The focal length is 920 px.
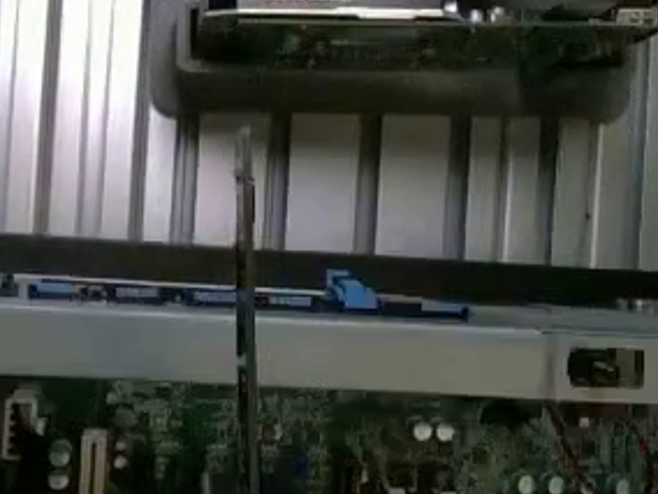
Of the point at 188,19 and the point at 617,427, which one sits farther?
the point at 617,427

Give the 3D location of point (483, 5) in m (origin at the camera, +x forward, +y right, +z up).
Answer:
(0.405, 0.064, 0.103)

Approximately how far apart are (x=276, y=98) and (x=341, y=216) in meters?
0.059

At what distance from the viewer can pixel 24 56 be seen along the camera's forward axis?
0.368 metres

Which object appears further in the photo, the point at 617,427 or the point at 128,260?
the point at 617,427

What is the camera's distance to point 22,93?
0.368m

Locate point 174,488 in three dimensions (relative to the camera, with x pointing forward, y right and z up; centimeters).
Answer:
(36.5, -6.2, -9.8)

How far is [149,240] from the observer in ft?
1.246

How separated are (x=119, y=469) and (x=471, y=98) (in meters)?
0.215

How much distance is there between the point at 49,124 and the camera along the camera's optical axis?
1.215 ft

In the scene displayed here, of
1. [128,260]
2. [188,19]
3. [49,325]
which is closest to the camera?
[49,325]

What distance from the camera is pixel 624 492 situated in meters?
0.399

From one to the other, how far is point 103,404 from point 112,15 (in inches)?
6.40

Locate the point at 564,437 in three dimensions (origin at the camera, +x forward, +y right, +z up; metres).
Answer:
(0.400, 0.096, -0.079)

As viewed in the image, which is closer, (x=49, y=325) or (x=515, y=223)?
(x=49, y=325)

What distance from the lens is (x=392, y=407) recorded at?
385 millimetres

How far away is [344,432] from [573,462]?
98 mm

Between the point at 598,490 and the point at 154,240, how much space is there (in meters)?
0.213

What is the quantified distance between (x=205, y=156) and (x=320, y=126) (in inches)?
2.05

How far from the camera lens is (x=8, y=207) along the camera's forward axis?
36.6 cm

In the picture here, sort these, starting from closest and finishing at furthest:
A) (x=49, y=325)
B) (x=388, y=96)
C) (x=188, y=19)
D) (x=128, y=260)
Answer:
(x=49, y=325)
(x=188, y=19)
(x=128, y=260)
(x=388, y=96)

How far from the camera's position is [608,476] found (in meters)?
0.404

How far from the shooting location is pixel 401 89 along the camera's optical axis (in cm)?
39.3
